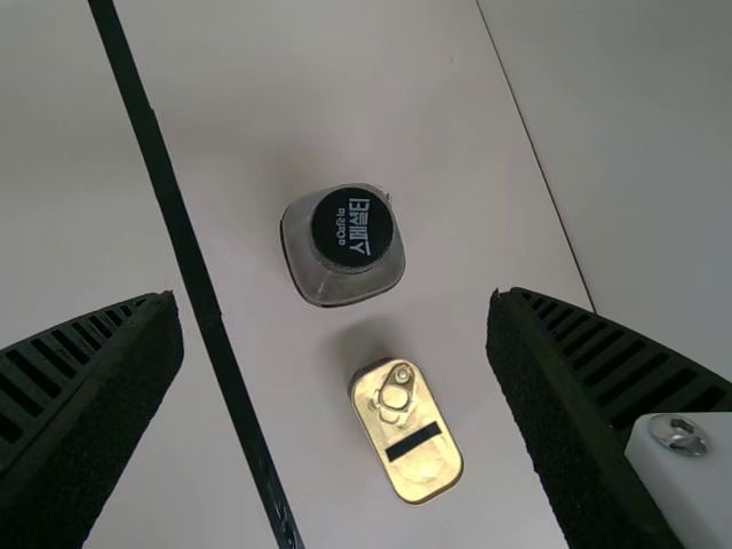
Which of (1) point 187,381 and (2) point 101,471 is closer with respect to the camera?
(2) point 101,471

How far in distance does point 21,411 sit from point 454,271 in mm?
340

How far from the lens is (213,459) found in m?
0.34

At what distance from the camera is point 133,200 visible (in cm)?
35.4

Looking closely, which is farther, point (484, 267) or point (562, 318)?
point (484, 267)

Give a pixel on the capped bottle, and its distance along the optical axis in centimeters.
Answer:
(342, 246), 20.6 centimeters

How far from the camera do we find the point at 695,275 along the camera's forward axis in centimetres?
29.5

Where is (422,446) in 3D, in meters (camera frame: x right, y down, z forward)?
(0.040, 0.123, 0.320)

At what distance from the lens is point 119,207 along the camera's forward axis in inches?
13.84

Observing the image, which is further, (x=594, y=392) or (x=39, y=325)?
(x=39, y=325)

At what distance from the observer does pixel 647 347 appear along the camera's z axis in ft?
0.27

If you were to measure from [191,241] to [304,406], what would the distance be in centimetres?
15.9

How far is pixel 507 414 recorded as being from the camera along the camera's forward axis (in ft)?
1.24

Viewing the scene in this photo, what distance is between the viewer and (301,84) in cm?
38.1

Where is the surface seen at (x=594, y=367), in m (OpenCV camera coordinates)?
(0.041, 0.017, 0.080)

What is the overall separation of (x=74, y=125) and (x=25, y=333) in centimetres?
16.6

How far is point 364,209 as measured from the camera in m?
0.21

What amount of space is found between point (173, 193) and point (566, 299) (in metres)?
0.34
